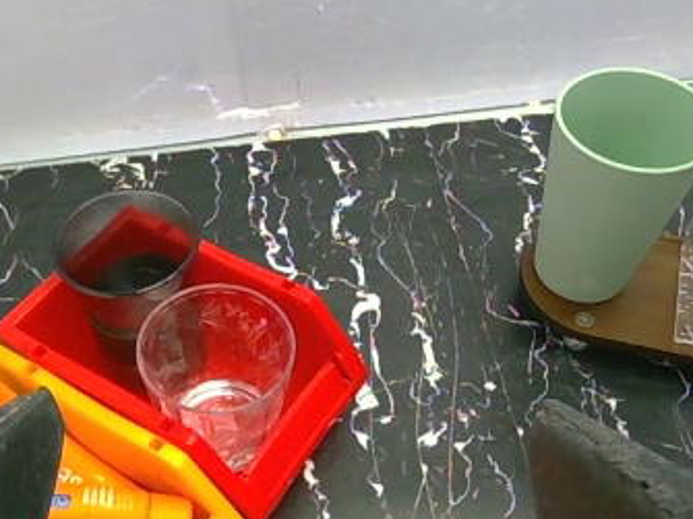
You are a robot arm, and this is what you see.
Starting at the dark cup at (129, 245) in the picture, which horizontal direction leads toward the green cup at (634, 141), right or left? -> right
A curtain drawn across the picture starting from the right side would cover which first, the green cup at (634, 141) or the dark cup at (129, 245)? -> the green cup
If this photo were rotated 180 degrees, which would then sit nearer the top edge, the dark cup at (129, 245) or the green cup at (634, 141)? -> the dark cup
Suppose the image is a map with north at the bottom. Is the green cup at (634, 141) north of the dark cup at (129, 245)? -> no
